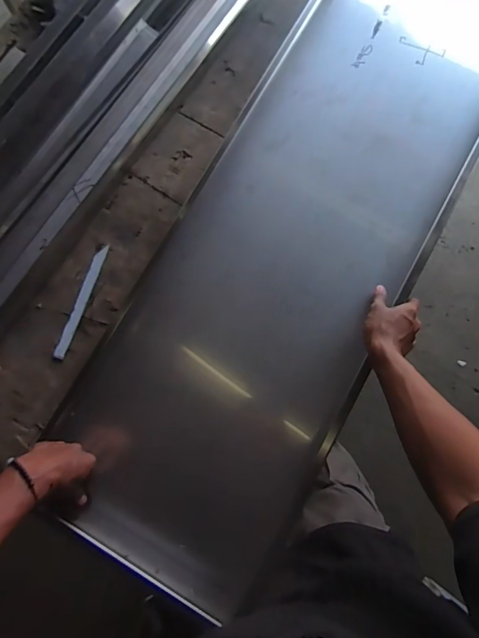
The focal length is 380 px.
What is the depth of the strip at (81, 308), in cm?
68.5
